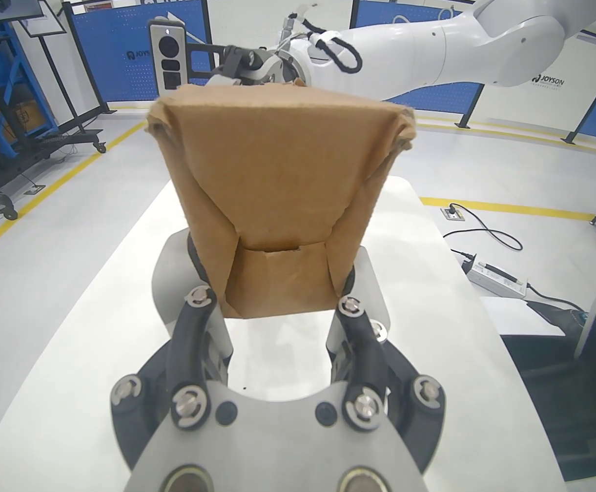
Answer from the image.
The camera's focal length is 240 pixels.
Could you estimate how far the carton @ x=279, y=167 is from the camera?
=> 6.9 centimetres
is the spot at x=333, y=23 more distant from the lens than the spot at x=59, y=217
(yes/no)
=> yes
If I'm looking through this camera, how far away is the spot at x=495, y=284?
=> 110.0 centimetres
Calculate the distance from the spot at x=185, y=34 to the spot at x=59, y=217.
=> 176.1 centimetres
